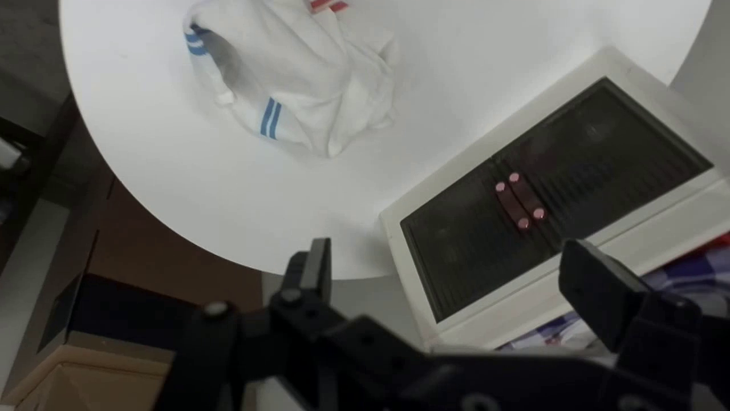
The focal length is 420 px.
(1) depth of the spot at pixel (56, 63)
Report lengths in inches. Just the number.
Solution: 51.0
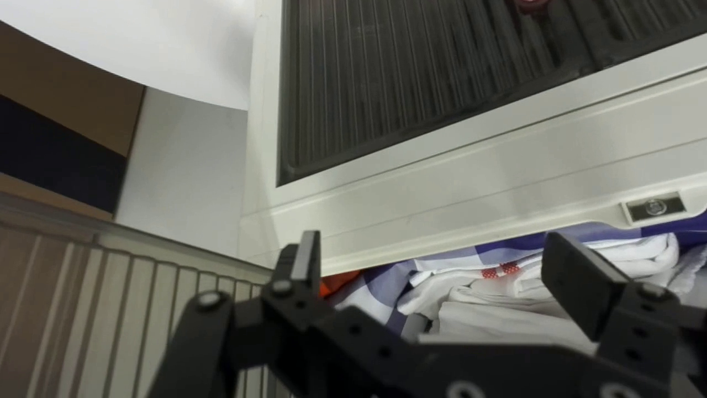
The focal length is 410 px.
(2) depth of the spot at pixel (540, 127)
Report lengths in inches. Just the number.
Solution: 7.8
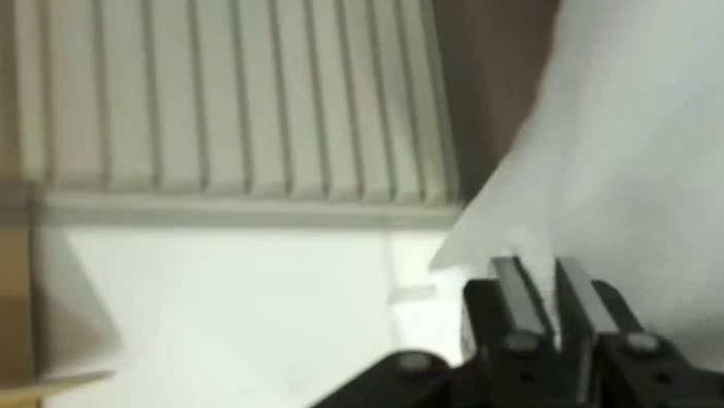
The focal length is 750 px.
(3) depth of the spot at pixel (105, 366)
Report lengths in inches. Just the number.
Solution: 29.0
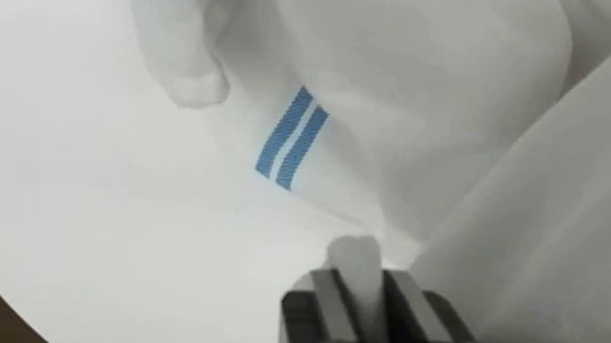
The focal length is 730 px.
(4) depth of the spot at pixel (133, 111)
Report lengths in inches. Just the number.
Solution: 17.3
